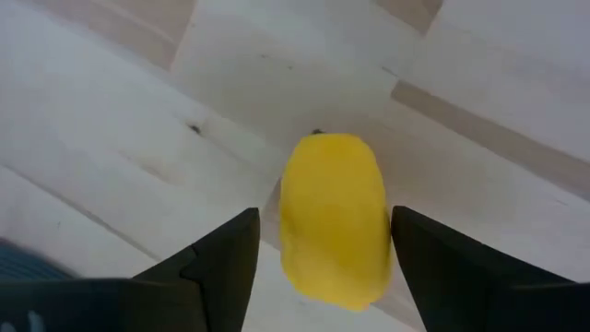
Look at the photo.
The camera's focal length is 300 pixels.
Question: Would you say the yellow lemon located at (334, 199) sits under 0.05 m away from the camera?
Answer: no

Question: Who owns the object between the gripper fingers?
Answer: The photo cannot show that.

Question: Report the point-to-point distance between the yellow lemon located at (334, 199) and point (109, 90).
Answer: 0.134 m

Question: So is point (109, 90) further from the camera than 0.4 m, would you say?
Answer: no

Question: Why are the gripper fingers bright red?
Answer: The gripper fingers are not red; they are black or very dark.

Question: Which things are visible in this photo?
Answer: A yellow object, dark gripper fingers, a pale wooden surface

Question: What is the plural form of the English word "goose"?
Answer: The plural is "geese".

